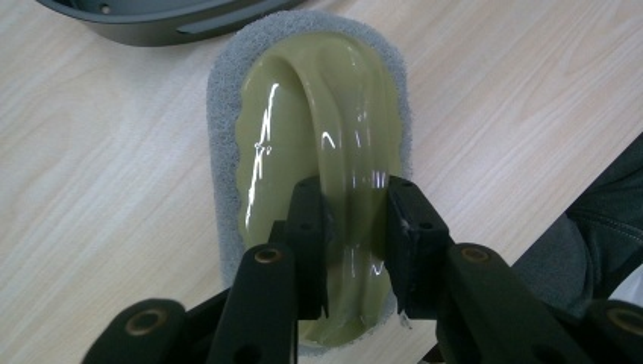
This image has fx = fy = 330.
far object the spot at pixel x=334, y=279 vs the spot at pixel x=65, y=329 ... the spot at pixel x=65, y=329
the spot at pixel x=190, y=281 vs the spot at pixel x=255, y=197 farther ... the spot at pixel x=190, y=281
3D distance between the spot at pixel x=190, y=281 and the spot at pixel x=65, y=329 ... 70 millimetres
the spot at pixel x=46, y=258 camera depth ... 170 millimetres
